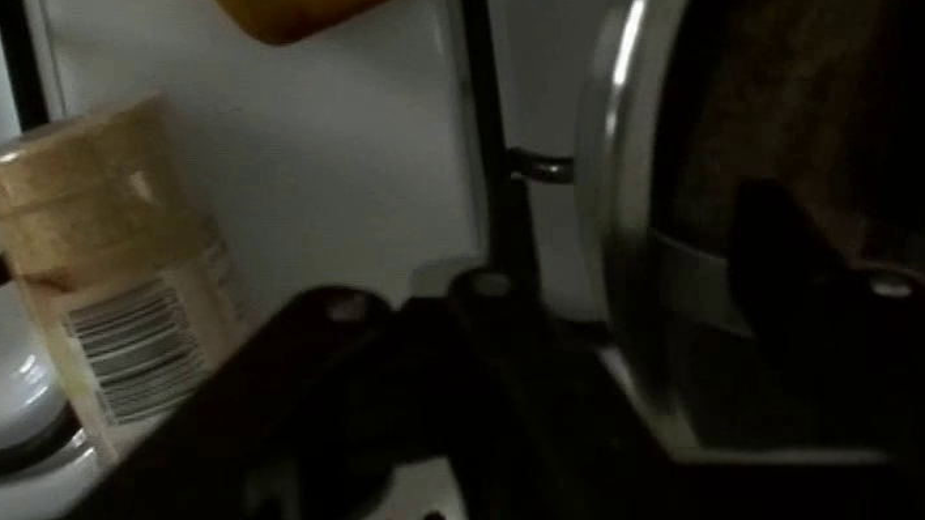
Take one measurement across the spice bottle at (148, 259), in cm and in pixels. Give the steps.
Real size ≈ 4.0 cm
Endpoints: (30, 316), (213, 229)
Size in the image = √((213 − 30)² + (316 − 229)²) = 203 px
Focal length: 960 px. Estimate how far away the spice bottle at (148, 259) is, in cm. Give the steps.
Distance from the camera = focal length × real size ÷ size in the image = 960 × 4.0 ÷ 203 = 18.9 cm
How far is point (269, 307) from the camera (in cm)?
24.9
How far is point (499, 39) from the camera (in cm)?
26.0
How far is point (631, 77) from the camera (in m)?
0.13
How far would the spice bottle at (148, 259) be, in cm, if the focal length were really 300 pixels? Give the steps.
Distance from the camera = focal length × real size ÷ size in the image = 300 × 4.0 ÷ 203 = 5.9 cm
